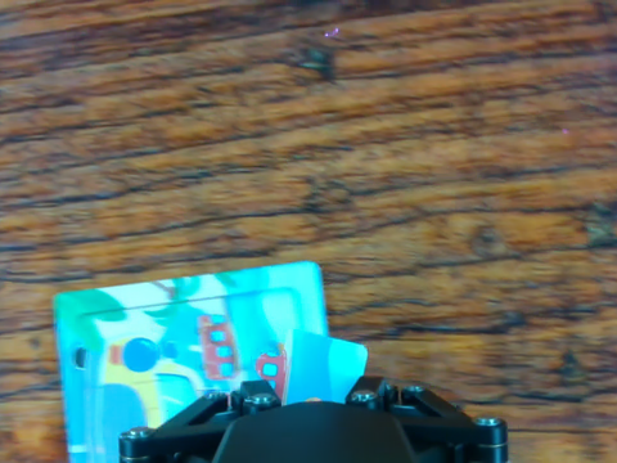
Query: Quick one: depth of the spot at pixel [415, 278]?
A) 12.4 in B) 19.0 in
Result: A) 12.4 in
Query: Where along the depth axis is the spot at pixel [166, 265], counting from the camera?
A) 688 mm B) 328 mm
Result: B) 328 mm
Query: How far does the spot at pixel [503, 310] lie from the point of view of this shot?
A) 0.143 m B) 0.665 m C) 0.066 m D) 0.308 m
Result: D) 0.308 m
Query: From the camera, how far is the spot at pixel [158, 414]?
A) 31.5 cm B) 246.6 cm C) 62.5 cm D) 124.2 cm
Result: A) 31.5 cm
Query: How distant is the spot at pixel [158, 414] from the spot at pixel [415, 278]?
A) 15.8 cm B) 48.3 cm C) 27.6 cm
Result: A) 15.8 cm
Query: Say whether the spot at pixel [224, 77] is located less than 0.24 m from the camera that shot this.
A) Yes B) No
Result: B) No
